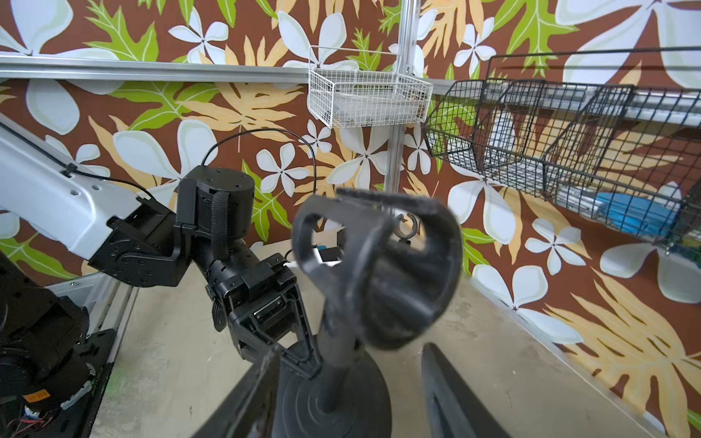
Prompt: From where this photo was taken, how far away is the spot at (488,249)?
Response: roughly 58.0 cm

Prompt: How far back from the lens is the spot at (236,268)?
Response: roughly 26.0 cm

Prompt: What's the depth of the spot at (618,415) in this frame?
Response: roughly 36.7 cm

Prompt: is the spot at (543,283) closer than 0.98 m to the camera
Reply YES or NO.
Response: YES

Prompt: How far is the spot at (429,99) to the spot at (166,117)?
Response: roughly 59.1 cm

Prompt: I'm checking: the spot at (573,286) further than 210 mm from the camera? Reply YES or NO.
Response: YES

